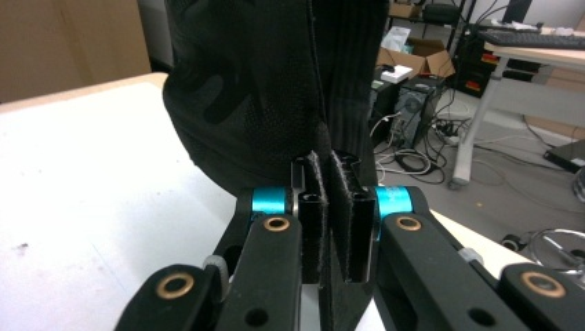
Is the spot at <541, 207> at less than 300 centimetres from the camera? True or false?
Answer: true
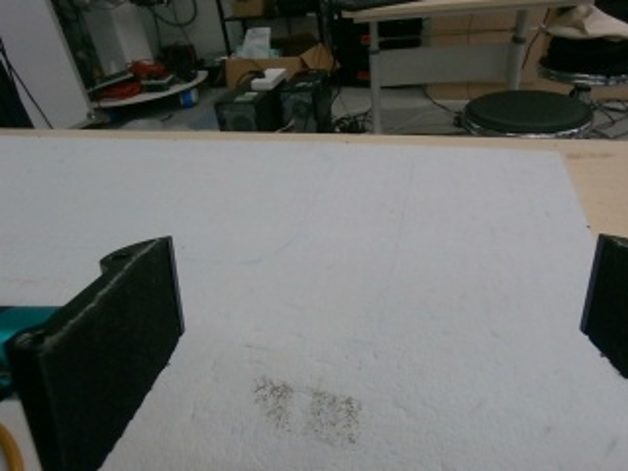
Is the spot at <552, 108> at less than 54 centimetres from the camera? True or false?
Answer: false
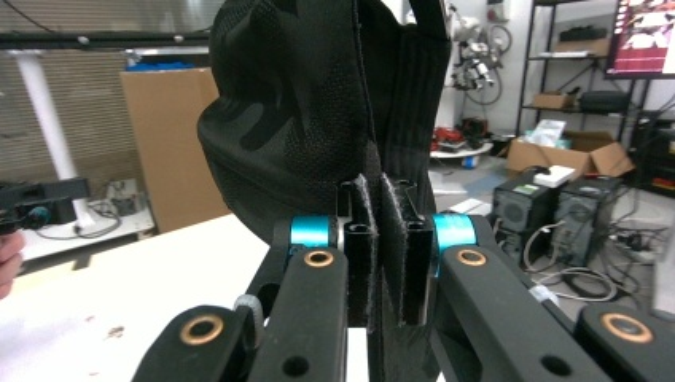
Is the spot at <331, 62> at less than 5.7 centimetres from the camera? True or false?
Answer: false
